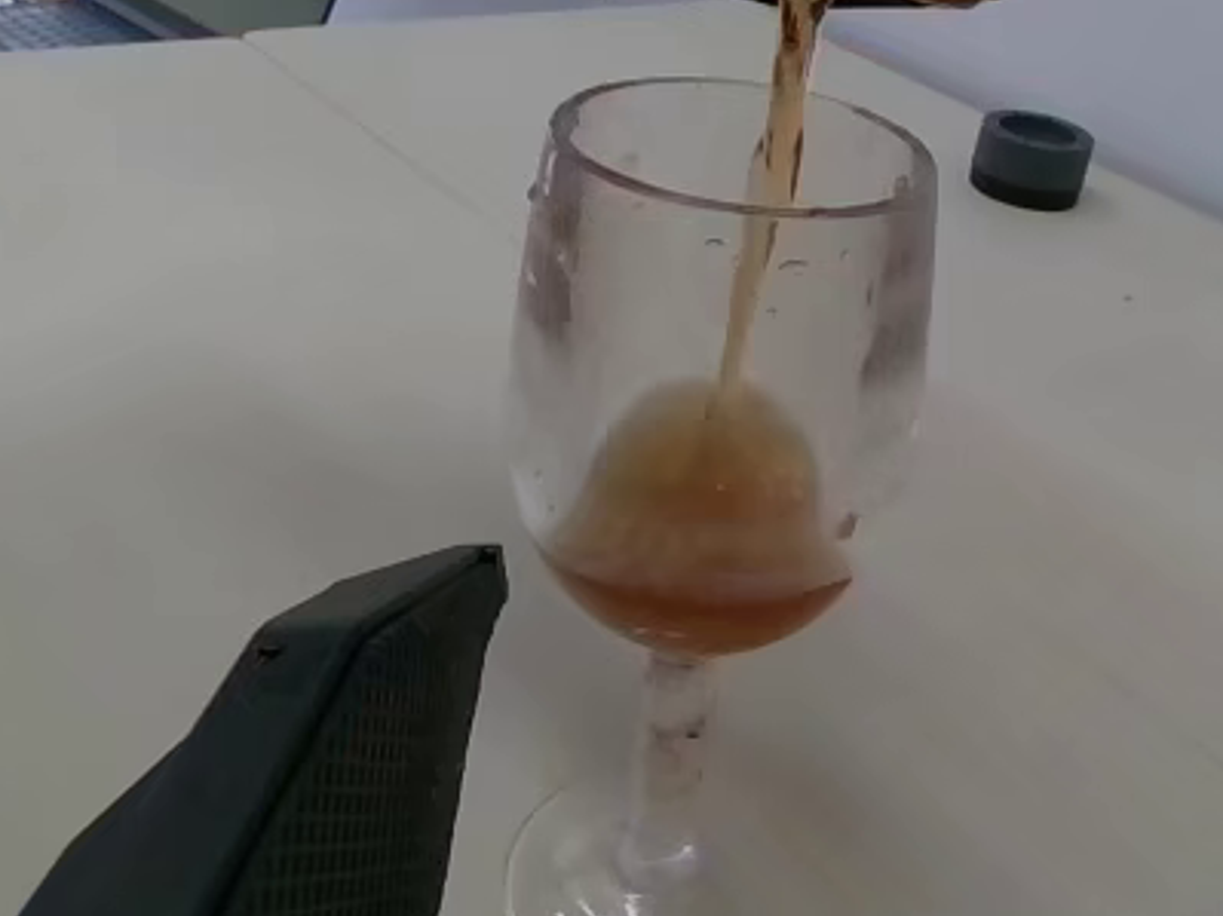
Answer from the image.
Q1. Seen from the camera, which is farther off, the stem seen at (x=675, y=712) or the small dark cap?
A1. small dark cap

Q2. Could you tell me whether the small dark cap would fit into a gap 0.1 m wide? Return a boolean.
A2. true

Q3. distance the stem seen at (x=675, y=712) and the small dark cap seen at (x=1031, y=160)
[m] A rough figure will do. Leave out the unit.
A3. 0.49

